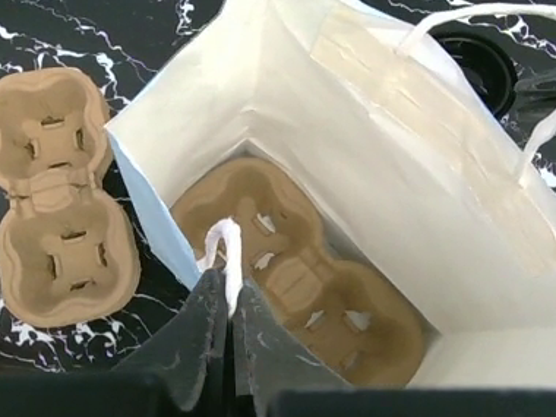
Query: At what distance from the camera does the surface at (278, 182) appear? Use inches.
Result: About 17.1 inches
Query: Relative to the camera, is the surface at (253, 65) farther off than the surface at (253, 160)?
Result: No
Query: Find the depth of the surface at (144, 335). Use inches.
Result: About 3.8 inches
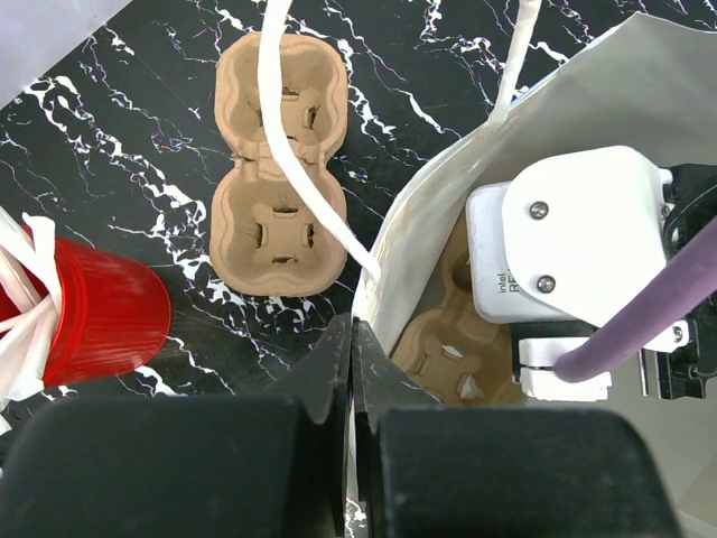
Query: At what distance from the camera does the surface at (630, 313) appear? Use inches.
Result: About 3.0 inches
Query: Relative to the camera, is the surface at (324, 175) farther off than the surface at (393, 123)?
Result: No
Query: Find the depth of the surface at (289, 200). Use inches.
Result: About 14.7 inches
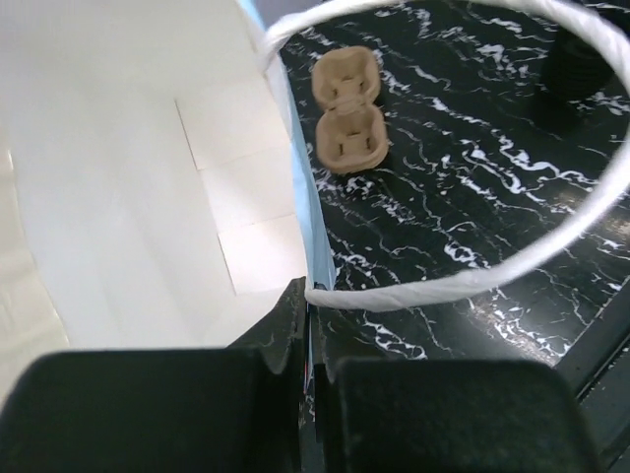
Query: At what distance from the camera does the surface at (562, 65) appear? Use inches.
Result: About 20.7 inches
Query: Relative to the camera, is the surface at (369, 176) farther off than the surface at (545, 220)?
Result: Yes
Query: Find the depth of the surface at (321, 122). Use inches.
Result: About 24.1 inches
